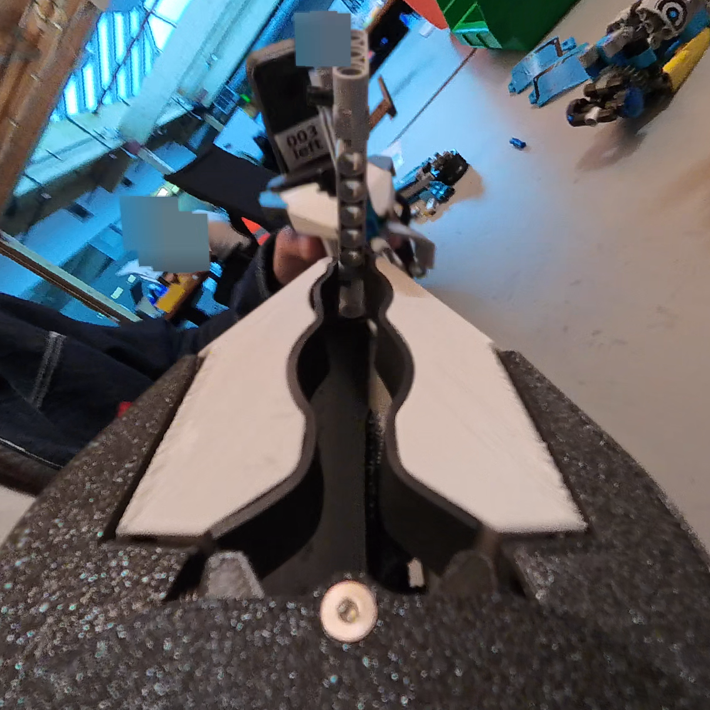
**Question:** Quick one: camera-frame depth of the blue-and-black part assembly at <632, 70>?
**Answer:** 24.5 centimeters.

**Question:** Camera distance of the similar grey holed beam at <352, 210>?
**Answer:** 11.8 centimeters.

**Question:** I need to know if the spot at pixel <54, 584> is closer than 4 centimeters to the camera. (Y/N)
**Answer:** N.

